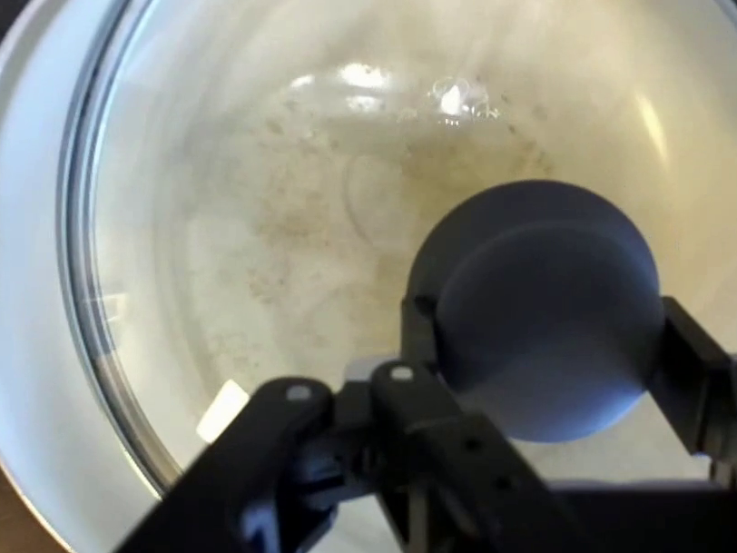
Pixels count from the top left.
Which is closer to the camera if you compare the surface at column 448, row 422 and the surface at column 372, row 141? Answer: The surface at column 448, row 422.
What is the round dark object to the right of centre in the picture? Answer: A lid knob
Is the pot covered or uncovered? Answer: The pot is covered.
Taking depth into account, what's the distance between the surface at column 4, row 283 and the lid near column 272, row 220, in inches? Answer: 3.7 in.
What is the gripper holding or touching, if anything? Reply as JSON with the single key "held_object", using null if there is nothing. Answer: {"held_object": "dark round knob of a glass lid"}
Tell me the distance from the viewpoint to the lid near column 272, row 220. Measure in inches. Answer: 10.5 in.
what depth is the surface at column 435, row 300 at
Measure in inches. Answer: 6.1 in.
